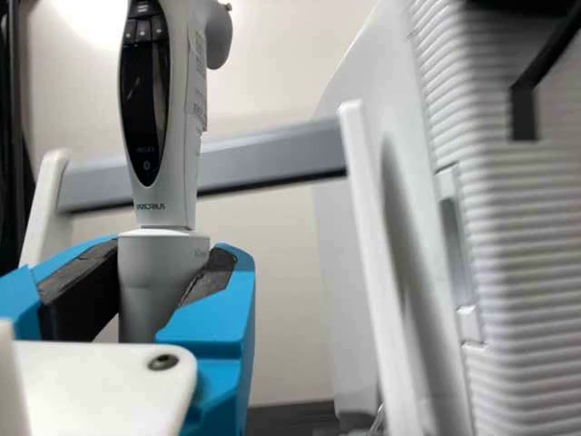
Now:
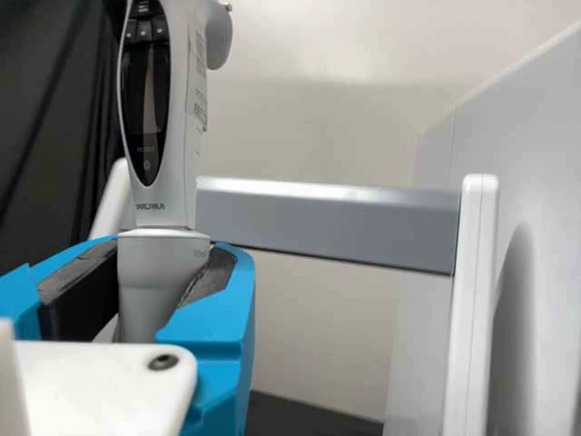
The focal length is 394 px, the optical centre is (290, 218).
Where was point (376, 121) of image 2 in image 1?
hidden
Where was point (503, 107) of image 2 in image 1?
[356, 66]
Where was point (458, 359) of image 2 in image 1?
[362, 217]
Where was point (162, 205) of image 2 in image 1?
moved
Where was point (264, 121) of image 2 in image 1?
hidden
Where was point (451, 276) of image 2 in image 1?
[346, 176]
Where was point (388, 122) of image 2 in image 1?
hidden
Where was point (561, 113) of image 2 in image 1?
[389, 47]
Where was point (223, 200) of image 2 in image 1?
hidden
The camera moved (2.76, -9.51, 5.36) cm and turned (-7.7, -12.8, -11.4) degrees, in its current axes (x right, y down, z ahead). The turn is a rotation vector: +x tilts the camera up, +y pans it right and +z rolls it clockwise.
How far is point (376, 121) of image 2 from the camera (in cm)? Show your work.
Match in image 1: hidden, so can't triangulate
Depth by eye ≈ 96.8 cm
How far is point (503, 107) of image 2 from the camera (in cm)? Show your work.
Match in image 1: (356, 66)
Lens distortion: small
Corrected for the turn = (356, 66) rotated by (7.7, 12.8, 11.4) degrees = (499, 15)
Shift in y = 15 - 107 = -92 px
Pixels from centre = 15 - 218 = -203 px
Depth = (focal length · move down - pixels from centre · move ahead) / shift = (394 · (-9.51) - (-203) · 5.36) / (-92) = (-3746.94 - (-1088.08)) / (-92) = -2658.86 / (-92) = 28.9 cm
